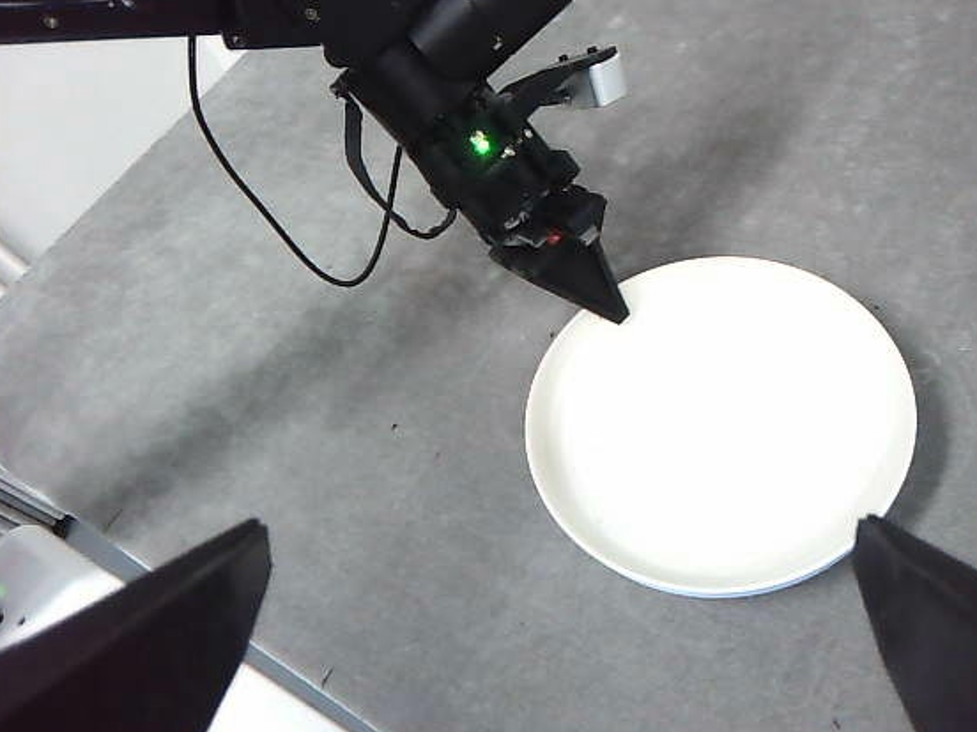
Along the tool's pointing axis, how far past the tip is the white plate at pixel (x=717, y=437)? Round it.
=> 30 cm.
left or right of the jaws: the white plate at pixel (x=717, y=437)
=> Right.
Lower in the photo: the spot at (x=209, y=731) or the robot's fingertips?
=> The spot at (x=209, y=731).
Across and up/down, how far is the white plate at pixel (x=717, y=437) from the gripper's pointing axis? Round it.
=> 9 cm right and 14 cm down.
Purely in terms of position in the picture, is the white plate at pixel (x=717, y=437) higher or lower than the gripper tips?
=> Higher.
